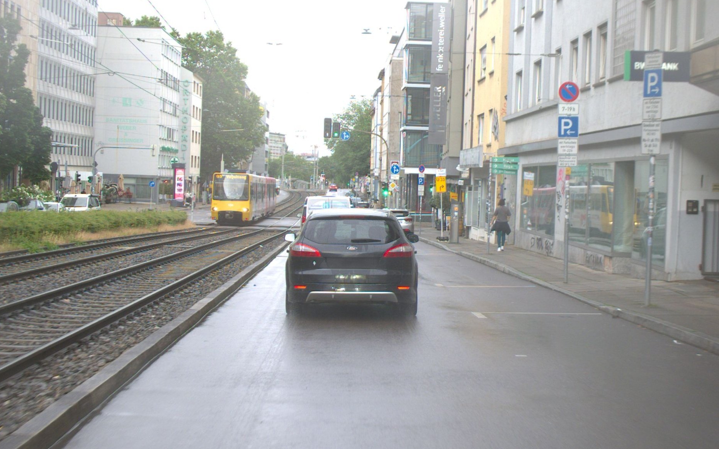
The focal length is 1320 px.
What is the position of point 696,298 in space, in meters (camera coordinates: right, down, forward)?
(5.36, 1.17, 21.02)

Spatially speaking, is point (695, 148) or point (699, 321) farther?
point (695, 148)

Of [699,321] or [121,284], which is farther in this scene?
[121,284]

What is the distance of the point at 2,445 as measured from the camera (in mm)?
7880

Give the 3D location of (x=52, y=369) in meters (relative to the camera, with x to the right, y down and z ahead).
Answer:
(-2.78, 1.31, 12.01)

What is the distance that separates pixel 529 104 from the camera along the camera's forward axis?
156ft

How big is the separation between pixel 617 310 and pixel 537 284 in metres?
6.69

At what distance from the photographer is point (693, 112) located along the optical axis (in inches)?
910

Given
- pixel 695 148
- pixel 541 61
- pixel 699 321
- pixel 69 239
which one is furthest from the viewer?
pixel 541 61

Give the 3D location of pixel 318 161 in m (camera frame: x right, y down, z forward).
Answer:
(-0.52, -0.79, 16.84)

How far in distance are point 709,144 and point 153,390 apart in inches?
626

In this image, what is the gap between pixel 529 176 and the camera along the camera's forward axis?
4432cm

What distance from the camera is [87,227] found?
145ft

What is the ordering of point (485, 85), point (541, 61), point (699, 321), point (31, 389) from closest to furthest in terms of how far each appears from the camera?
point (31, 389), point (699, 321), point (541, 61), point (485, 85)

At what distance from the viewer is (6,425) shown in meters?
8.65

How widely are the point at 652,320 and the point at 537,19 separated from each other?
29.1 metres

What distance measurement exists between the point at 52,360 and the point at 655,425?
576cm

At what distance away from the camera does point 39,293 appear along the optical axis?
2071 centimetres

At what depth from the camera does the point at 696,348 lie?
14.7 m

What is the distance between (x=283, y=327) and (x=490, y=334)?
2889 mm

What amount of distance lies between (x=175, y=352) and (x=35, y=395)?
2.98 meters

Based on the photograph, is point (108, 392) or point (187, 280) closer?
point (108, 392)

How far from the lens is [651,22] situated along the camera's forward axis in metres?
26.5
